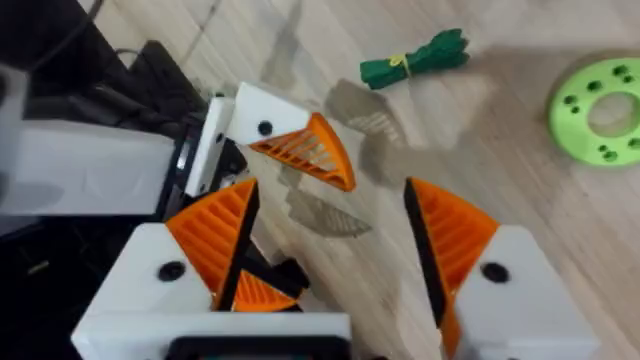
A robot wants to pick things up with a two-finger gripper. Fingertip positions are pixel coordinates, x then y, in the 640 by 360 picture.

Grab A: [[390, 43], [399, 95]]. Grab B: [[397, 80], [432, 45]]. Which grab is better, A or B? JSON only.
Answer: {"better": "A", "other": "too_narrow"}

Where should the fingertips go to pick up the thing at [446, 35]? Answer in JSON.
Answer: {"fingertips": [[409, 40], [420, 86]]}

